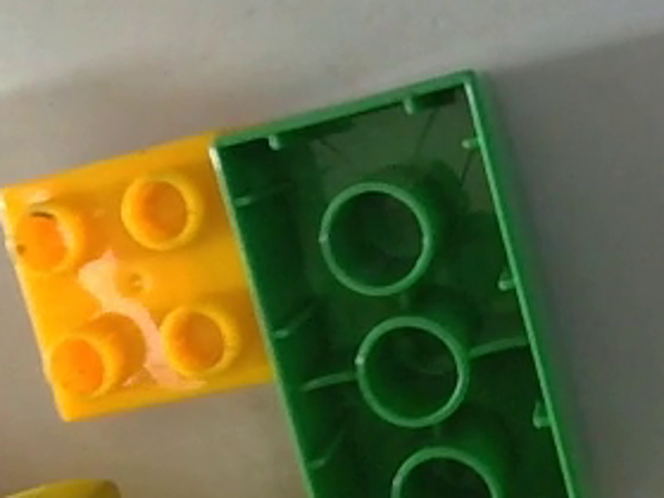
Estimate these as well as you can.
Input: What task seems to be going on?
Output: Handling or sorting toy bricks
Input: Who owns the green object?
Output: I can't tell from the photo who owns it.
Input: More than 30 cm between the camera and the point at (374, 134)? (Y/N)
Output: N
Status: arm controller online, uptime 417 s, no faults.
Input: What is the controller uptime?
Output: The controller uptime is 417 s.
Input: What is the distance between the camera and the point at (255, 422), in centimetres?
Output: roughly 13.8 cm
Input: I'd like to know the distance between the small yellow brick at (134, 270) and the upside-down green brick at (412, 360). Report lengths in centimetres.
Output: roughly 3.6 cm
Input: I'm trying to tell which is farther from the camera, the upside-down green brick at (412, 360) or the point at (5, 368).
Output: the point at (5, 368)
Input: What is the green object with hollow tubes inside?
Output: An upside-down toy building brick
